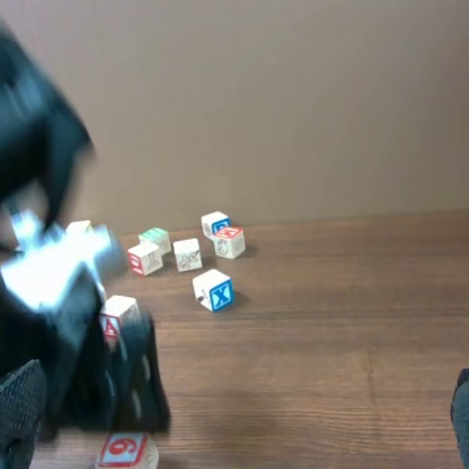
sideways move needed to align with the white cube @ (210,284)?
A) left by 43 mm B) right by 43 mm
A) left by 43 mm

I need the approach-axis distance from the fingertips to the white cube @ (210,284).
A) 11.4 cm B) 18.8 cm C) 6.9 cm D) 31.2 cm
D) 31.2 cm

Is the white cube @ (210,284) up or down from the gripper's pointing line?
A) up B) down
B) down

